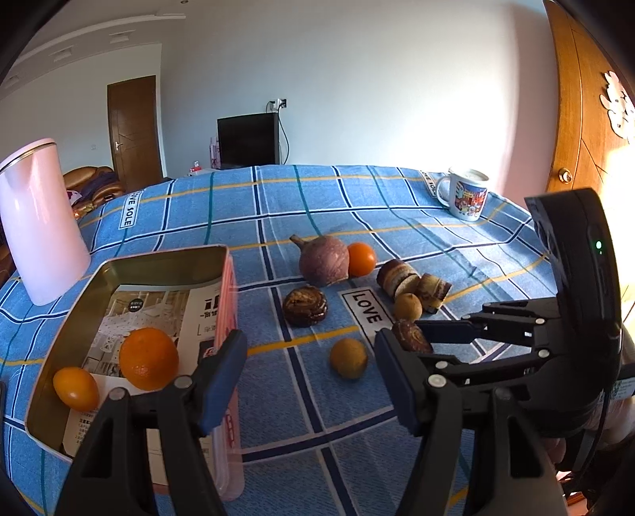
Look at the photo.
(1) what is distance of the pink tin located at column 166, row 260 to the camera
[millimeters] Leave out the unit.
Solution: 208
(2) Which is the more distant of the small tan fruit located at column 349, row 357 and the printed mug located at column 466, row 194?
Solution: printed mug
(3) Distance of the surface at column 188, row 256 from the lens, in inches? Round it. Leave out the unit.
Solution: 8
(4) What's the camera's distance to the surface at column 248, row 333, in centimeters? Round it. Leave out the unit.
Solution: 19
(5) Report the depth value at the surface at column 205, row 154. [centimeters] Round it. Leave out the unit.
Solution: 240
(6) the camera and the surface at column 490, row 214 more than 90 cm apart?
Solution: No.
